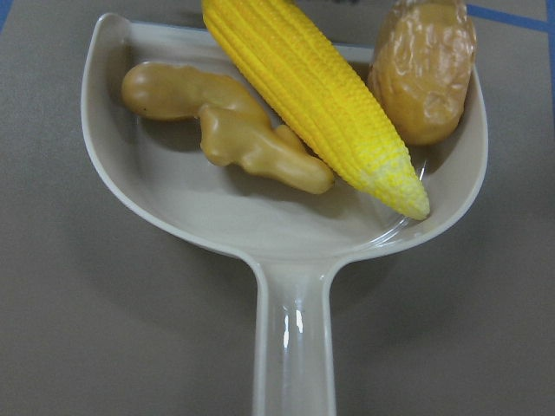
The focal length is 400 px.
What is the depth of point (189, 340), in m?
0.223
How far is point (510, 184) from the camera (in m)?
0.271
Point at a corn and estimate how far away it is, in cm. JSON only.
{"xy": [276, 47], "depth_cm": 22.3}
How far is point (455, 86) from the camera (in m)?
0.228
